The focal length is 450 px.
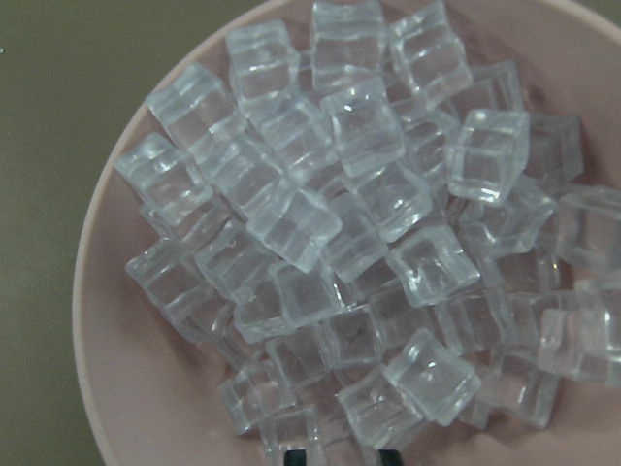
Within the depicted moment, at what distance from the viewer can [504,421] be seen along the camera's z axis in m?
0.181

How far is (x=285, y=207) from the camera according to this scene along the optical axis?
16.0 centimetres

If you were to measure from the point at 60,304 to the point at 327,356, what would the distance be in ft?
0.602

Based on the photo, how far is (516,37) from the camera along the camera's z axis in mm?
146

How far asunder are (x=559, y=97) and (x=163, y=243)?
0.500ft

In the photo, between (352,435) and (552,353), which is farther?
(352,435)

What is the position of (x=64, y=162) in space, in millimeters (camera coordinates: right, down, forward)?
(-157, -46, 287)

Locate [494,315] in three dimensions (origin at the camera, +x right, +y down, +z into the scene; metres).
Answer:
(0.071, 0.031, 0.175)

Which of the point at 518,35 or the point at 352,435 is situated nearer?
the point at 518,35

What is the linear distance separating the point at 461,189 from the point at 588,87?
50 mm

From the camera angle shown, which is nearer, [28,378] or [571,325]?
[571,325]

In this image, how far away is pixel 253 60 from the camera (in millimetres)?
156

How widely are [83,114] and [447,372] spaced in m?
0.264

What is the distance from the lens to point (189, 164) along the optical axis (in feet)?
0.528

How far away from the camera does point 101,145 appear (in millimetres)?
282

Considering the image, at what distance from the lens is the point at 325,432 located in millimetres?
185

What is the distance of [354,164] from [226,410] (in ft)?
0.381

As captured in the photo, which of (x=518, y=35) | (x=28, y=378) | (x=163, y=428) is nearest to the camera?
(x=518, y=35)

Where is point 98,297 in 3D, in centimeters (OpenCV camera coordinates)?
(-8.0, 2.3, 17.0)

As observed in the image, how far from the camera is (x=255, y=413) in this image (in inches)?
7.36

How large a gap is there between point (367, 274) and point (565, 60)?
97mm

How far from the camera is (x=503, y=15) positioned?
0.142 metres

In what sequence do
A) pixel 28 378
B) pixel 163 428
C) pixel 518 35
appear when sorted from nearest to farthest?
pixel 518 35
pixel 163 428
pixel 28 378
